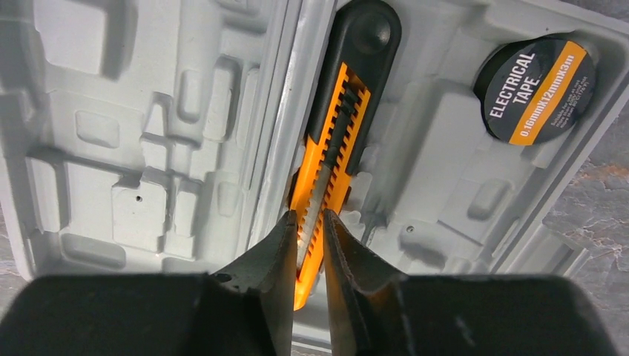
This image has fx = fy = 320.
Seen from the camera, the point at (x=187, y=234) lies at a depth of 17.0 cm.
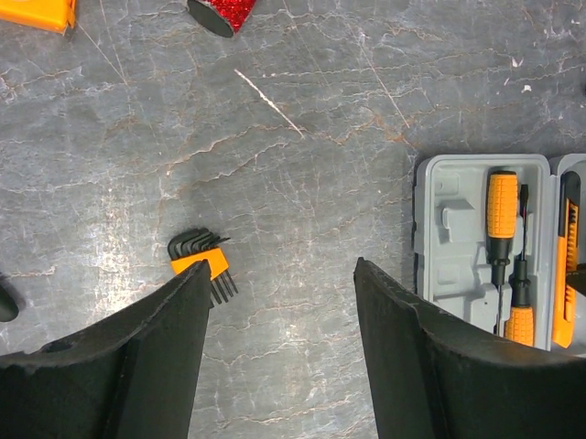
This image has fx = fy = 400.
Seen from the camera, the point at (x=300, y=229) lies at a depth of 30.6 cm.
